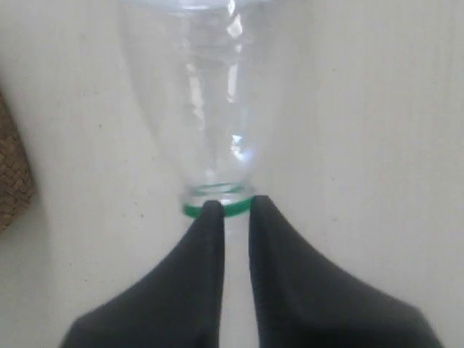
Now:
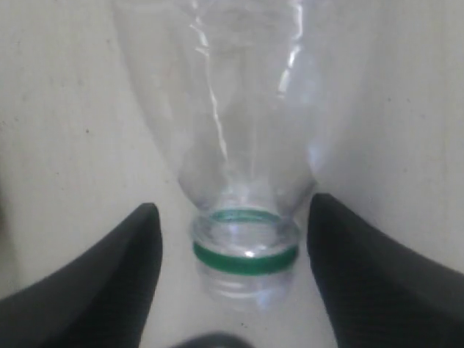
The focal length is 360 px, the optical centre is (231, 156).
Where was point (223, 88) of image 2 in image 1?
[188, 95]
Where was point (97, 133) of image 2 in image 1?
[107, 127]
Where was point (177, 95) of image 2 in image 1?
[159, 100]
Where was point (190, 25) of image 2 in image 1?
[167, 53]
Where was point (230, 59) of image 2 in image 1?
[192, 75]
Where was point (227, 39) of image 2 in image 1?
[189, 62]
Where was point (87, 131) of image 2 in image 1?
[100, 126]
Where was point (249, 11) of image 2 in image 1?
[203, 45]
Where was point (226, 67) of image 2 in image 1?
[190, 81]
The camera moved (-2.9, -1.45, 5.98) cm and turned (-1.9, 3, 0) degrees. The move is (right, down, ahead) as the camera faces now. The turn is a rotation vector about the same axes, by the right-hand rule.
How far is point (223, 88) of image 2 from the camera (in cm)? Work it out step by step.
In image 1: (188, 95)
Lens distortion: small
Without the rotation = (188, 95) rotated by (1.9, -3, 0) degrees = (168, 82)
Parallax in x = 168 - 223 = -55 px
Pixels from centre = 168 - 231 = -63 px
Depth = (focal length * move right - pixels from centre * move ahead) / parallax = (360 * (-2.9) - (-63) * 5.98) / (-55) = (-1044 - (-376.74)) / (-55) = -667.26 / (-55) = 12.1 cm
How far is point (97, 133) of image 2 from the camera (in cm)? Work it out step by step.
In image 1: (107, 127)
Lens distortion: small
Without the rotation = (107, 127) rotated by (1.9, -3, 0) degrees = (85, 114)
Parallax in y = 114 - 133 = -19 px
Pixels from centre = 114 - 156 = -42 px
Depth = (focal length * move down - pixels from centre * move ahead) / parallax = (360 * (-1.45) - (-42) * 5.98) / (-19) = (-522 - (-251.16)) / (-19) = -270.84 / (-19) = 14.3 cm
